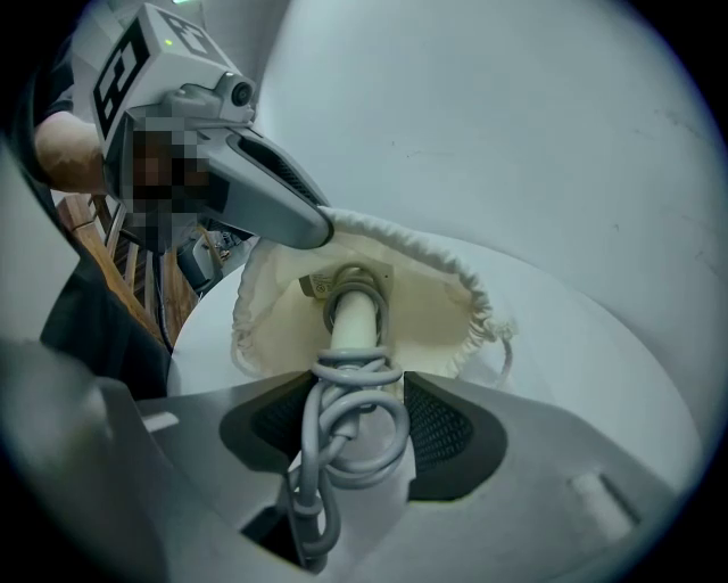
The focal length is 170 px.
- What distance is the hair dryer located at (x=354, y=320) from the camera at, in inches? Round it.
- Around 4 in
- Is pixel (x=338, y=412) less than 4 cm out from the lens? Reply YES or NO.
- NO
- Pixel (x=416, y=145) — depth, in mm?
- Around 332 mm
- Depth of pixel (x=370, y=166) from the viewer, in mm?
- Around 500 mm
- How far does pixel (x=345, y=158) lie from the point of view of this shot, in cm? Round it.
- Around 59 cm
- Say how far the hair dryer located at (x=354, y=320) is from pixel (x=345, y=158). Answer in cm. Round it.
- Around 73 cm
